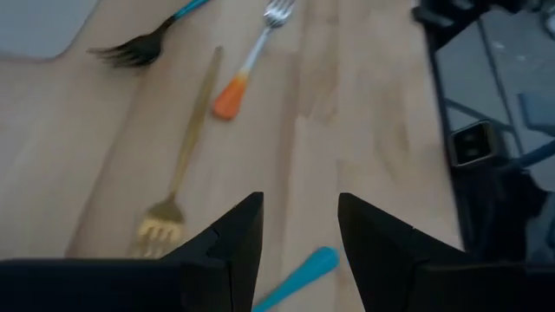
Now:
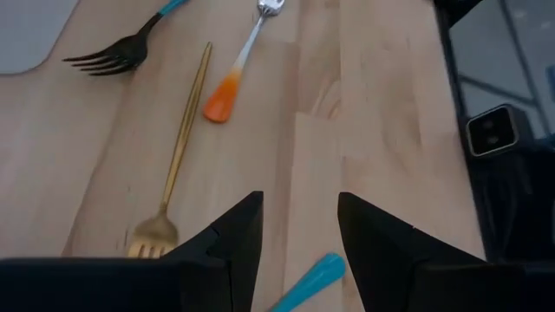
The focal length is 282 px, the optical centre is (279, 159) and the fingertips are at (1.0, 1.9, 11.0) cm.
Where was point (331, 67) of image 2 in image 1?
[329, 76]
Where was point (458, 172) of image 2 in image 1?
[441, 180]
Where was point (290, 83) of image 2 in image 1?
[292, 89]
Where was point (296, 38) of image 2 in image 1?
[298, 48]
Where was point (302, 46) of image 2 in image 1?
[303, 56]
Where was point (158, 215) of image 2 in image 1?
[166, 200]
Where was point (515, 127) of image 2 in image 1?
[491, 142]
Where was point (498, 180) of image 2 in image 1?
[476, 189]
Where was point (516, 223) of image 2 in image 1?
[492, 228]
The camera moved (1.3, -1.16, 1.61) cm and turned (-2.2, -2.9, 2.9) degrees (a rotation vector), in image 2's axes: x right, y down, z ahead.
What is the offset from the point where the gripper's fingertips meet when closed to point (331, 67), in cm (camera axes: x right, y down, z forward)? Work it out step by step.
Match in image 1: (329, 76)
Lens distortion: small
Without the rotation = (329, 76) rotated by (2.2, 2.9, -2.9) degrees = (340, 60)
Parallax in x = 340 - 331 = 9 px, too small to triangulate
Depth: about 28.9 cm
Right of the camera = (x - centre x) * depth / focal length = (331 - 279) * 28.9 / 282 = 5.3 cm
Down from the camera = (y - centre y) * depth / focal length = (67 - 159) * 28.9 / 282 = -9.4 cm
Offset = (right, down, depth) - fingertips = (5.3, -9.4, 28.9) - (1.0, 1.9, 11.0) = (4.3, -11.3, 17.9) cm
Between the fingers? no
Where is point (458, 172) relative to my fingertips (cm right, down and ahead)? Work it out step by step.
Match in image 1: (441, 180)
Lens distortion: small
Without the rotation = (441, 180) rotated by (2.2, 2.9, -2.9) degrees = (461, 161)
Parallax in y = 161 - 172 = -11 px
Pixels from centre = 161 - 159 = 2 px
Depth = (focal length * move down - pixels from centre * move ahead) / parallax = (282 * (-1.16) - 2 * 1.61) / (-11) = (-327.12 - 3.22) / (-11) = -330.34 / (-11) = 30.0 cm
Right of the camera: about 19.3 cm
Down from the camera: about 1.4 cm
Offset = (right, down, depth) - fingertips = (19.3, 1.4, 30.0) - (1.0, 1.9, 11.0) = (18.3, -0.5, 19.0) cm
Between the fingers? no
